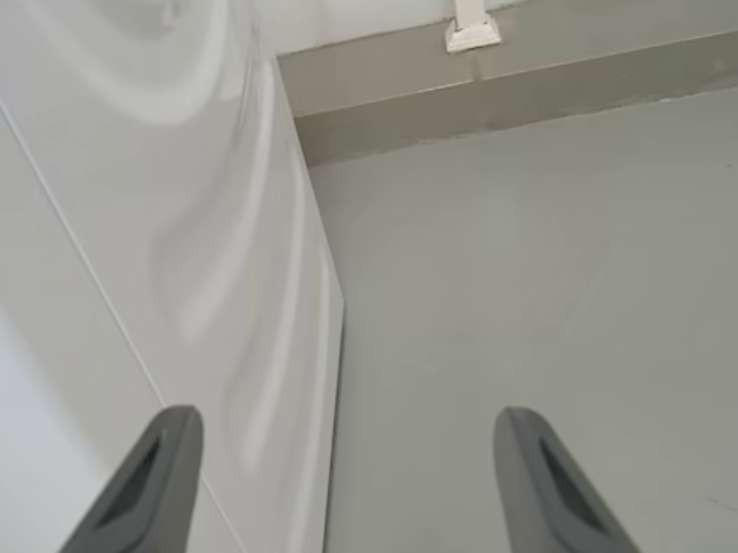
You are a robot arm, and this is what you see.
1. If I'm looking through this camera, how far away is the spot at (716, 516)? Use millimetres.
about 488 millimetres
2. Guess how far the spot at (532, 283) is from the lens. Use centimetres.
about 70.8 centimetres
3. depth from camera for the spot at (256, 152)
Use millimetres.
about 496 millimetres
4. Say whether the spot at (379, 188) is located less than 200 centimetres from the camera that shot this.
yes
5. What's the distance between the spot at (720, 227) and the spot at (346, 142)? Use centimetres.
about 44.5 centimetres
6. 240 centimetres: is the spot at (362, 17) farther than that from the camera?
no
